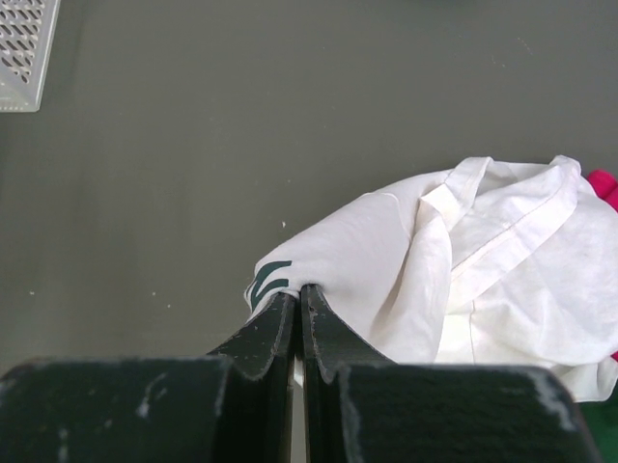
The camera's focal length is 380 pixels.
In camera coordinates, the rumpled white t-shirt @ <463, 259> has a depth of 332 mm.
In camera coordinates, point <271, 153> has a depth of 441 mm.
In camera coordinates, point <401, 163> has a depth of 439 mm.
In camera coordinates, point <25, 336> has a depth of 388 mm.
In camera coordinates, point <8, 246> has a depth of 412 mm.
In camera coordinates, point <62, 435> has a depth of 29 mm.
